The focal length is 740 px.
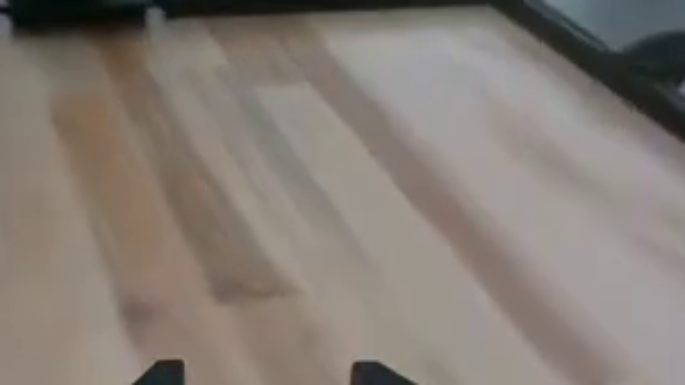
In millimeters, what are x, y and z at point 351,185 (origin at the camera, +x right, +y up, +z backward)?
(3, 3, -418)

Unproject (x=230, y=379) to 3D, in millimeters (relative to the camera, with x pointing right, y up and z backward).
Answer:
(-44, -74, -288)

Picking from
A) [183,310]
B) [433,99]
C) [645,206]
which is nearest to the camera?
[183,310]

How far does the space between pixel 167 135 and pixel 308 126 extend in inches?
3.46

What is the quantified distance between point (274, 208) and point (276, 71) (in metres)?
0.15

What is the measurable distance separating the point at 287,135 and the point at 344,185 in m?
0.05

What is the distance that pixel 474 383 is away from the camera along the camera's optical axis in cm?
31.9

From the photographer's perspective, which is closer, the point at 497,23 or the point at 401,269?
the point at 401,269

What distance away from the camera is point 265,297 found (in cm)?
33.0

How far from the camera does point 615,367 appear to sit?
348mm

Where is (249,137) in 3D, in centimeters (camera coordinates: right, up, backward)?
(-5.5, 3.2, -43.4)

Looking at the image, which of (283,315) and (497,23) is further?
(497,23)

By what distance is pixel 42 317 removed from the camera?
289mm

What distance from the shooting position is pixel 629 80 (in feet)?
1.89

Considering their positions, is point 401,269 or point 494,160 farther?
point 494,160

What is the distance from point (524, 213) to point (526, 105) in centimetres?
13.0

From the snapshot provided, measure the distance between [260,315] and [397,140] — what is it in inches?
7.18

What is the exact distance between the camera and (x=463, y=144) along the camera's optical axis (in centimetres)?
47.9

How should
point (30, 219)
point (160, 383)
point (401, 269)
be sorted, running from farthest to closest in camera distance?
point (401, 269) > point (30, 219) > point (160, 383)

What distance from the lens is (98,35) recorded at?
0.50 m

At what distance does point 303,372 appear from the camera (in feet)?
0.99

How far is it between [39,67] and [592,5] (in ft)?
10.29

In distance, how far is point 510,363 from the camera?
33.4cm
